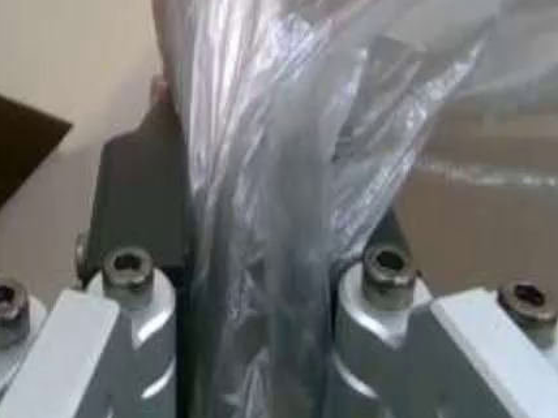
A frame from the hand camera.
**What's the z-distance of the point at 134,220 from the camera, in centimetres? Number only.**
10.8

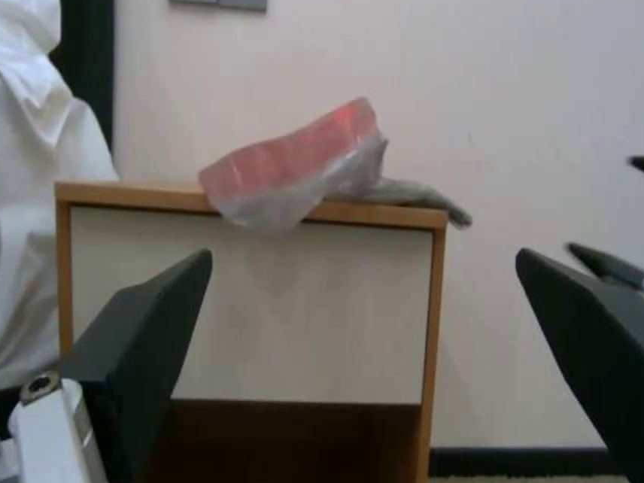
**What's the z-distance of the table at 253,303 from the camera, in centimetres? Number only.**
37.6

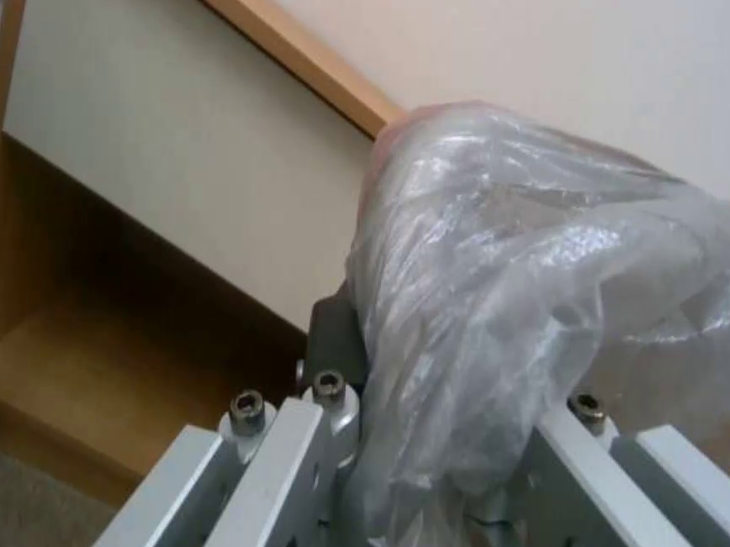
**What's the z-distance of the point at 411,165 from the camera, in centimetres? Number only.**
11.5

